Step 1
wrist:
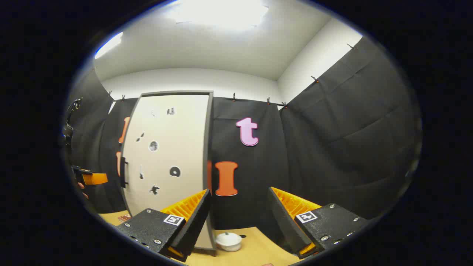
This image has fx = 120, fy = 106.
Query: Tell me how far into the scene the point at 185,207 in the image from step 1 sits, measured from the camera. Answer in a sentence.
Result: The camera is 8.5 centimeters from the point at 185,207 in the image from step 1.
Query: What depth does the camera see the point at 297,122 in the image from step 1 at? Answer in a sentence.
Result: The camera is 87.9 centimeters from the point at 297,122 in the image from step 1.
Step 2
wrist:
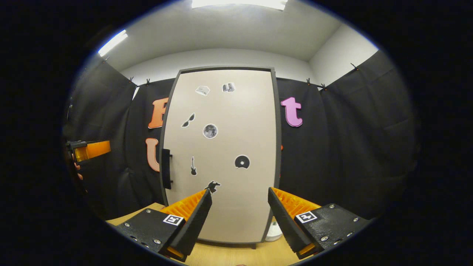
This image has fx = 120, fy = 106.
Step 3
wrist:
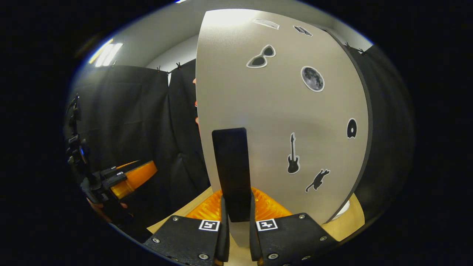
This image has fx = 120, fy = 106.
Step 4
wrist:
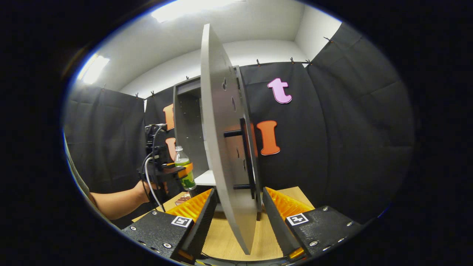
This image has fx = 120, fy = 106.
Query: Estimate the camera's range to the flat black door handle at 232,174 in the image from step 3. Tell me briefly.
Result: Looks like 11.6 centimeters.
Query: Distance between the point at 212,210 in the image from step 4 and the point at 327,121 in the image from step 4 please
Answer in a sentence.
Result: I'd say 110.9 centimeters.
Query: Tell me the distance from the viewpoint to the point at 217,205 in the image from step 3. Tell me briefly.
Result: Roughly 10.2 centimeters from the viewpoint.
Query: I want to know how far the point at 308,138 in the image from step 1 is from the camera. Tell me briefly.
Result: Depth: 74.3 centimeters.
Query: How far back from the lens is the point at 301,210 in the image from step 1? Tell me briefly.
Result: Roughly 7.4 centimeters from the viewpoint.
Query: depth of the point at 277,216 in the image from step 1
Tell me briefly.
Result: Depth: 8.9 centimeters.
